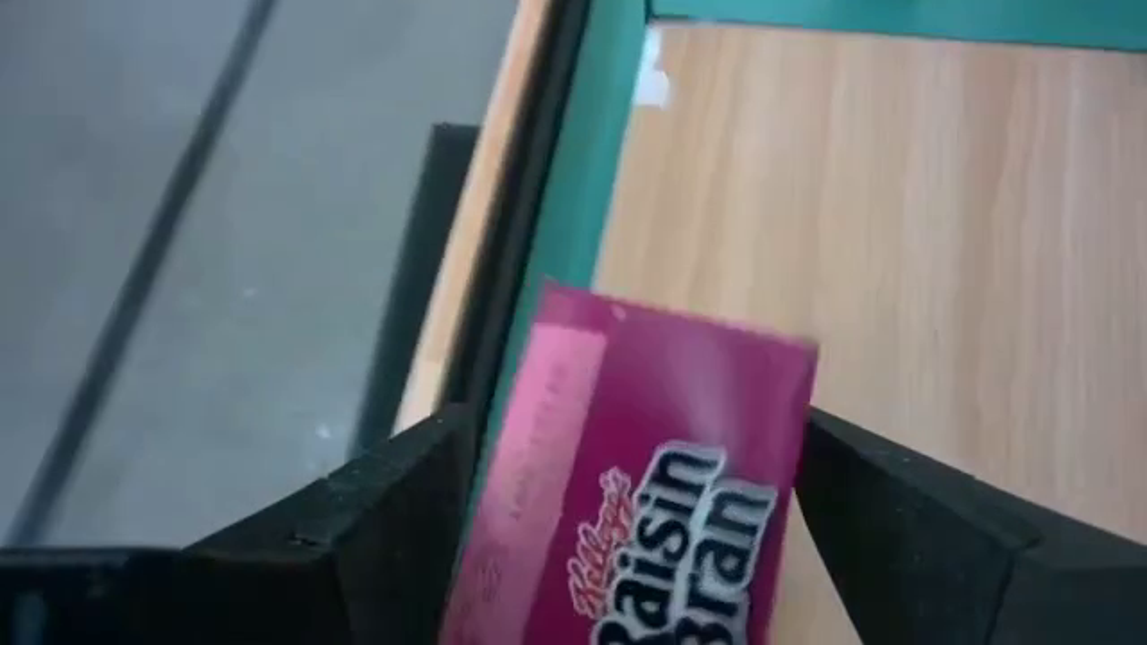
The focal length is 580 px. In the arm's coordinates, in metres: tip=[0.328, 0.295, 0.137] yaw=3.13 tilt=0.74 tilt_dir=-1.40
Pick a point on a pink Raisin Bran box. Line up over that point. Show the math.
Pink Raisin Bran box: at (622, 554)
Going straight down, the gripper lands at: (632, 428)
Error right in the image ≈ 0.001 m
Error up in the image ≈ -0.022 m
Image right, in the arm's axes = (cos(yaw), sin(yaw)) = (cos(3.13), sin(3.13)) = (-1.000, 0.012)
Image up, in the arm's axes = (-sin(yaw), cos(yaw)) = (-0.012, -1.000)
Move = error right × image right + error up × image up = 0.001 × (-1.000, 0.012) + (-0.022) × (-0.012, -1.000) = (-0.001, 0.022) m
Target = tip + move = (0.328, 0.295) + (-0.001, 0.022) = (0.327, 0.317) m
Length of the move = √((-0.001)² + 0.022²) = 0.022 m
Lined up before the move (within 0.02 m)? 0.022 ≥ 0.02, so no
